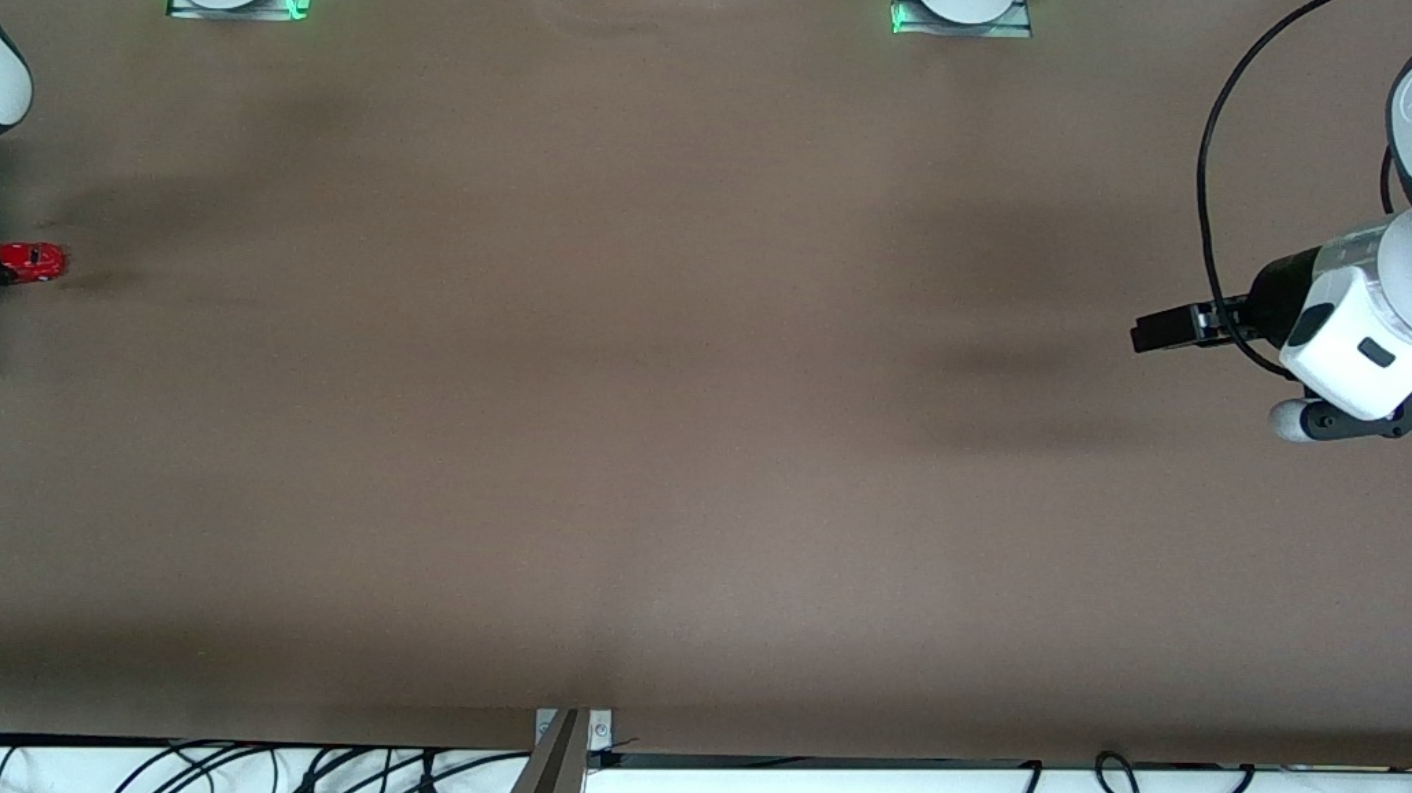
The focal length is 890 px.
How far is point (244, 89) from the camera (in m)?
1.215
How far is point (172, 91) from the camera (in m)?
1.217
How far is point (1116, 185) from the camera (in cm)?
116.6
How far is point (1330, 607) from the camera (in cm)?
100.1
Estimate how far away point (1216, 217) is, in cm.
115.5
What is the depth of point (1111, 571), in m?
1.014
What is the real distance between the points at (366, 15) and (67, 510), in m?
0.744
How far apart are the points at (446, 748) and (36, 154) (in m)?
0.925
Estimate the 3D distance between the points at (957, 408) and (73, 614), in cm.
104.4
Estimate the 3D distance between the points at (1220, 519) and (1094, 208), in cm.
40.3
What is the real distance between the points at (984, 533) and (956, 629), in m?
0.114
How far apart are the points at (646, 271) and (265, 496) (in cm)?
53.0
